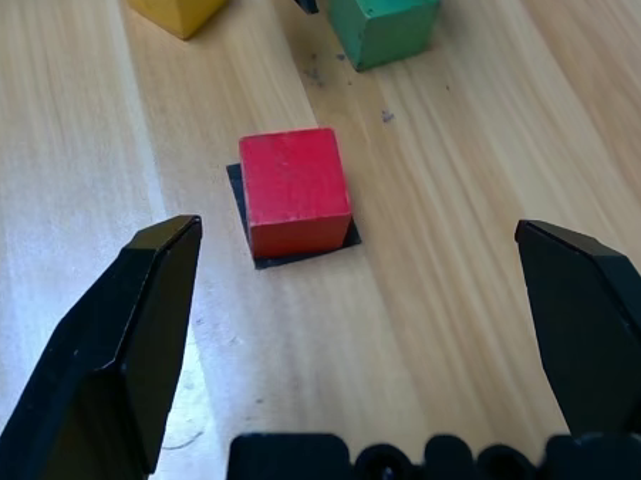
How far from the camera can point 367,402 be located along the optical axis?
23.2 centimetres

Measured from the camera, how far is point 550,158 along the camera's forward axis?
0.283 metres

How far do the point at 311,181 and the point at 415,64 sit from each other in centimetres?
11.8

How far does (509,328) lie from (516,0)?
0.199 metres

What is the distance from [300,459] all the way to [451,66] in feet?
0.911

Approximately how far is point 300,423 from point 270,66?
0.179 metres

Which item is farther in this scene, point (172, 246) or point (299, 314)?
point (299, 314)

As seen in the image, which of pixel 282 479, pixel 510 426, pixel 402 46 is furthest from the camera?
pixel 402 46

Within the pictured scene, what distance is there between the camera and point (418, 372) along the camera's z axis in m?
0.238

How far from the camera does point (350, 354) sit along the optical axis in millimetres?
240

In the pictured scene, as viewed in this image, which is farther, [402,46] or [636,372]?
[402,46]

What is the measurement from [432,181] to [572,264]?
0.564 ft

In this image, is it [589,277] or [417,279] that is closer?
[589,277]

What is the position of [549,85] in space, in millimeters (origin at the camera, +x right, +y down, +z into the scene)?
(124, -84, 300)

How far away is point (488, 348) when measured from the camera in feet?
0.799

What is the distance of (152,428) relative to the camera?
0.093 m

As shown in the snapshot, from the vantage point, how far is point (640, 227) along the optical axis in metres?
0.269

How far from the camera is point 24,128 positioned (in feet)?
0.876

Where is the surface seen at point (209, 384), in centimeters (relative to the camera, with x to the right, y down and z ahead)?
(-4.6, 5.9, 23.2)

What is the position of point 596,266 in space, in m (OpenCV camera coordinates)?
(0.048, 0.005, 0.098)

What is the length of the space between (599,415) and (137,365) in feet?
0.248

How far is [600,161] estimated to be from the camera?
0.283 m

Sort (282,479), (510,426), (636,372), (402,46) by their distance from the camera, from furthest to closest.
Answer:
(402,46)
(510,426)
(636,372)
(282,479)
